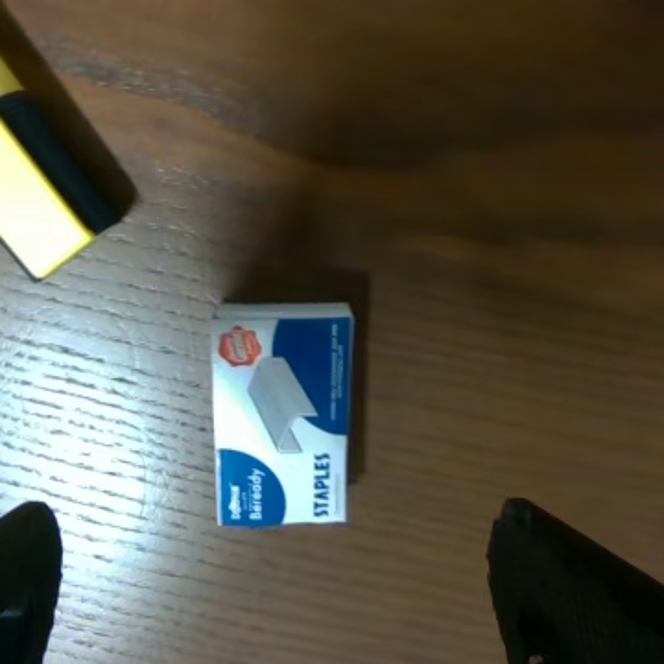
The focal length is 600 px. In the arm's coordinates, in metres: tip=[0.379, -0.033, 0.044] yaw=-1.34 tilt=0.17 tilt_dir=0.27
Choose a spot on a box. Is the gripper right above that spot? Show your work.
Box: at (283, 349)
Going straight down, the gripper lands at: (269, 438)
Gap right in the picture ≈ 0.003 m
Gap up in the picture ≈ 0.021 m
Picture right, in the arm's axes = (cos(yaw), sin(yaw)) = (cos(-1.34), sin(-1.34)) = (0.229, -0.973)
Picture up, in the arm's axes = (-sin(yaw), cos(yaw)) = (0.973, 0.229)
Move = gap right · picture right + gap up · picture up = 0.003 · (0.229, -0.973) + 0.021 · (0.973, 0.229) = (0.021, 0.002) m
New position = tip + move = (0.379, -0.033) + (0.021, 0.002) = (0.400, -0.031) m
Distance to move = √(0.021² + 0.002²) = 0.021 m
Lined up (within 0.02 m)? 0.021 ≥ 0.02, so no
